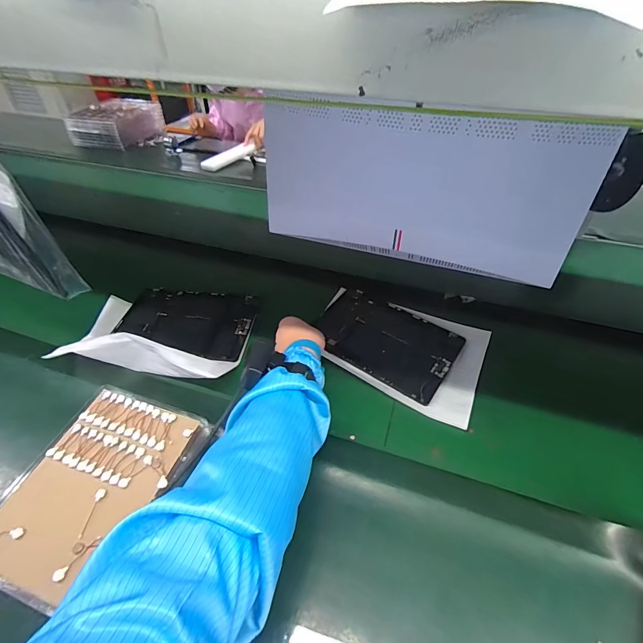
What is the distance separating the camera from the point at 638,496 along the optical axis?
1.424 feet

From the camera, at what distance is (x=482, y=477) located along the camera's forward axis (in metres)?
0.456

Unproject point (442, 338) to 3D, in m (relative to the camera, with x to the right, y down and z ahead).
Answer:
(0.207, 0.026, 0.615)

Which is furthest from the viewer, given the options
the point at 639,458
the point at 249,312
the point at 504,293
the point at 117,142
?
the point at 117,142

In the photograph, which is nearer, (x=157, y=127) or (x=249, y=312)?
(x=249, y=312)

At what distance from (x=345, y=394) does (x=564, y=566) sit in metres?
0.303

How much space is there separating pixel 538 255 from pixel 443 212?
0.502 ft

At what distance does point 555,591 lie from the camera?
37.8cm

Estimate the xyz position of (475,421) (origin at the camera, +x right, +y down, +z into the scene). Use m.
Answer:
(0.216, 0.139, 0.514)

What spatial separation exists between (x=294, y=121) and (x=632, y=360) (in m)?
0.752

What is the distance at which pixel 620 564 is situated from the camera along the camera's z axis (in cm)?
39.1

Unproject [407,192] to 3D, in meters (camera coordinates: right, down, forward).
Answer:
(0.134, -0.202, 0.552)

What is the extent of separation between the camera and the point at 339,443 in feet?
1.631

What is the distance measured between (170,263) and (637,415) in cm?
129.0

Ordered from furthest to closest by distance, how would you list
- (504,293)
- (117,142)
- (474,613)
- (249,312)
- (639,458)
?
(117,142) > (504,293) > (249,312) > (639,458) > (474,613)

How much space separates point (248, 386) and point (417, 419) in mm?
247

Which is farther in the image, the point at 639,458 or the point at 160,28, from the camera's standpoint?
the point at 639,458

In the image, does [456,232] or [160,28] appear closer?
[160,28]

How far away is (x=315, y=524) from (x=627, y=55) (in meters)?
0.459

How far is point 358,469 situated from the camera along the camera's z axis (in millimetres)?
472

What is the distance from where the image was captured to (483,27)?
16.2 cm

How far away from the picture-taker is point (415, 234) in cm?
58.0

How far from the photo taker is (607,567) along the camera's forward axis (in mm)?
390
